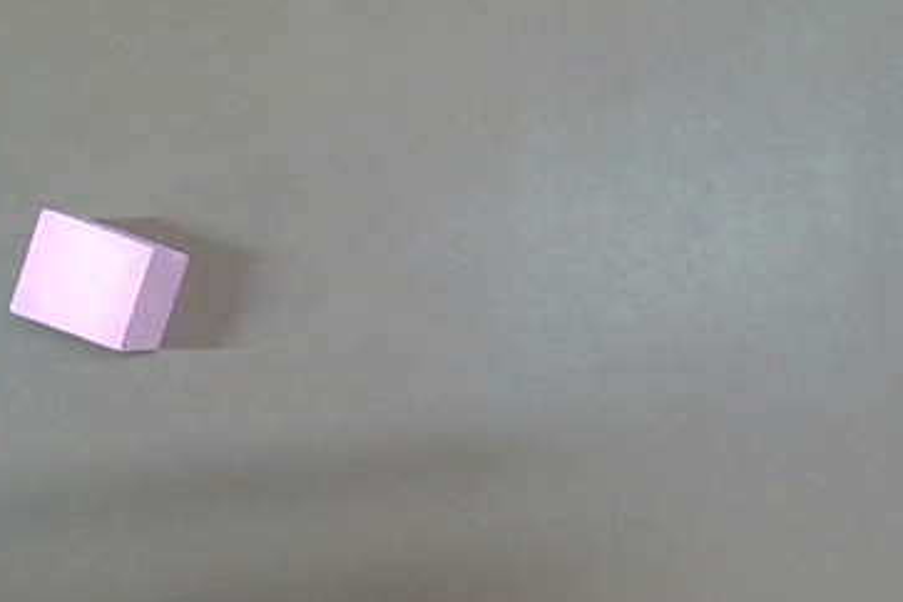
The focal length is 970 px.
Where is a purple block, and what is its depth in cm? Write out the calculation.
Position in the image: (93, 282)
Opposite edges: (81, 336), (116, 230)
Size in the image = sqrt((116 - 81)**2 + (336 - 230)**2) = 112 px
Actual size ~ 6.0 cm
Depth = focal length * actual size / size in the image = 970 * 6.0 / 112 = 52.0 cm
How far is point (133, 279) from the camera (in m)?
0.51
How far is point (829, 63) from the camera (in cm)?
55.8
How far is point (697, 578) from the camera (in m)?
0.59
